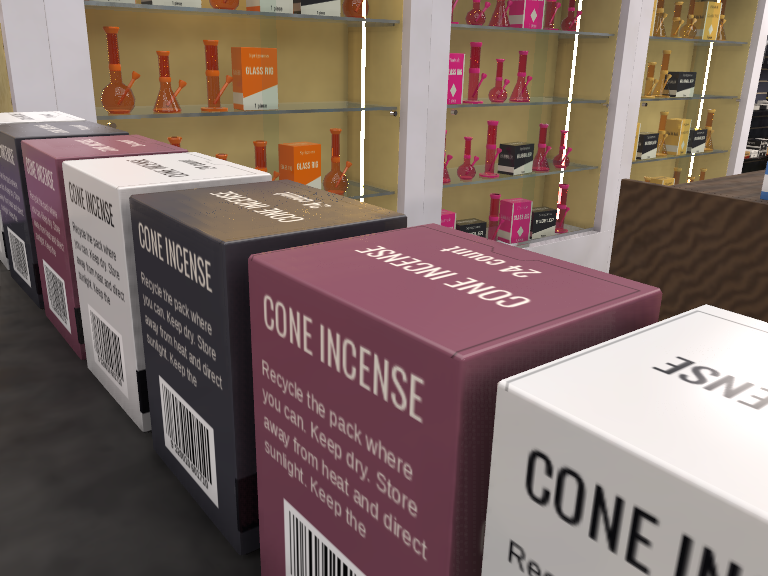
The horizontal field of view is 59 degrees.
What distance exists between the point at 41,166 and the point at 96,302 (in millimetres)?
137

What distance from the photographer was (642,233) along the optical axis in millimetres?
1730

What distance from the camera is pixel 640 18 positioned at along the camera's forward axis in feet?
11.908

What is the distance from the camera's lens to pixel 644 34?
368.8 cm

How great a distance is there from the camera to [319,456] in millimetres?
253

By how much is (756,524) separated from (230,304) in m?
0.220

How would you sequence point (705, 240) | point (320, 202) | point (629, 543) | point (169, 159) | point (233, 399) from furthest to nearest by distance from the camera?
point (705, 240) → point (169, 159) → point (320, 202) → point (233, 399) → point (629, 543)

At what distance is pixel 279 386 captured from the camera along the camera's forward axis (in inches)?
10.53

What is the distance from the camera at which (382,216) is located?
1.108 ft

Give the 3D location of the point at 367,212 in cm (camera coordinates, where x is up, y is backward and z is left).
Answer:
(3.8, -34.5, 0.8)

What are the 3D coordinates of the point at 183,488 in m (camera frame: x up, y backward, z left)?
(-0.114, -0.389, 0.114)

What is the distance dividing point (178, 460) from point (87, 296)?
0.168 metres

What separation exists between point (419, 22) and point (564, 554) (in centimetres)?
284.0

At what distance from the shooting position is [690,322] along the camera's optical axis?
0.688 ft

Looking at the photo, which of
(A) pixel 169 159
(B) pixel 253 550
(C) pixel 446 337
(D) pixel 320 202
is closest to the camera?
(C) pixel 446 337

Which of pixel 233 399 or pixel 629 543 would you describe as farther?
pixel 233 399

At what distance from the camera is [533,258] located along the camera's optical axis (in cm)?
27.3

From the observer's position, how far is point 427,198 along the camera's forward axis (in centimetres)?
304.7

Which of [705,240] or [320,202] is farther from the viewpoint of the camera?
[705,240]

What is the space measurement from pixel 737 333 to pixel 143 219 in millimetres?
284

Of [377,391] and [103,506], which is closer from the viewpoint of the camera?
[377,391]

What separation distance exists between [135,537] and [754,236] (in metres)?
1.519

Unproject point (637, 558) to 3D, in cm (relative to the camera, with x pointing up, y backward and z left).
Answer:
(-5.7, -14.5, -5.3)
